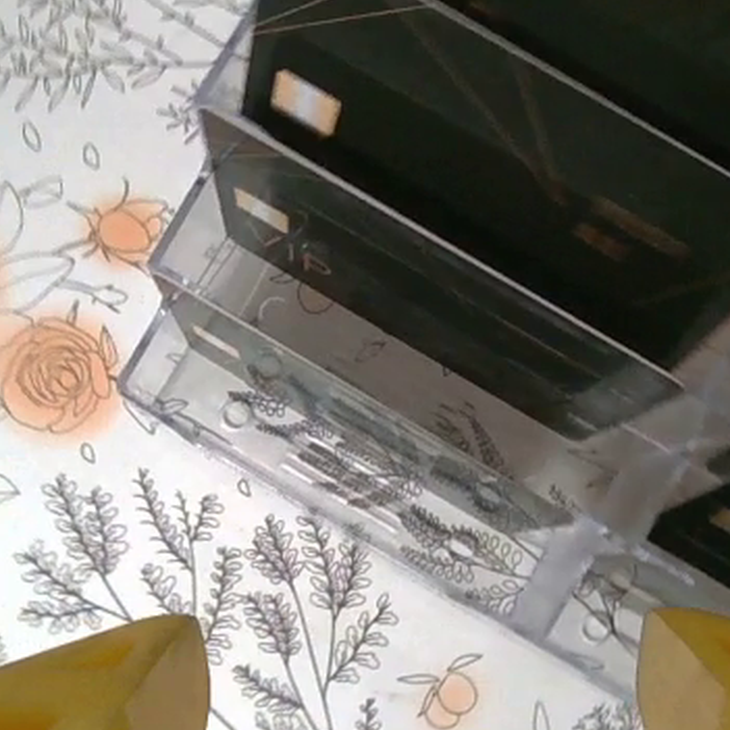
<question>Is my end effector aligned on the credit cards @ (512, 186) inside 1 inch? Format: JSON</question>
<answer>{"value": false}</answer>
<question>Given the gripper's current pointing direction, how far ahead of the fingertips is the credit cards @ (512, 186)? Give it in inches. Format: JSON</question>
<answer>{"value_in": 2.1}</answer>
